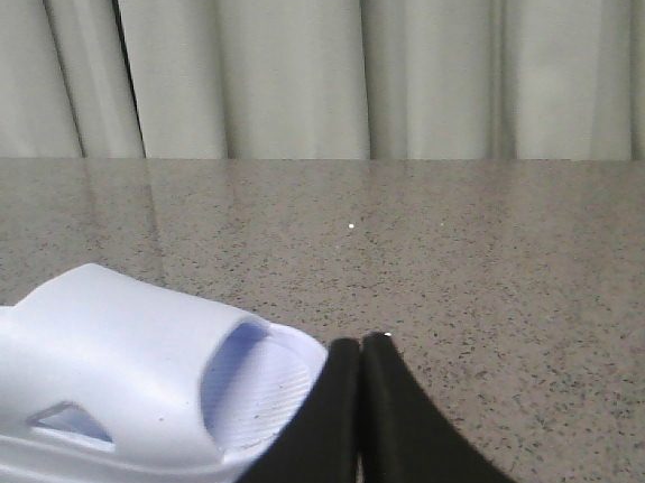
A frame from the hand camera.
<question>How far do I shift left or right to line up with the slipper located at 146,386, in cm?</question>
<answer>7.8 cm to the left</answer>
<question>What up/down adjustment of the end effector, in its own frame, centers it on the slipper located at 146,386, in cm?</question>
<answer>5.3 cm down</answer>
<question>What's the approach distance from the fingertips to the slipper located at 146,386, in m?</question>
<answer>about 0.070 m</answer>
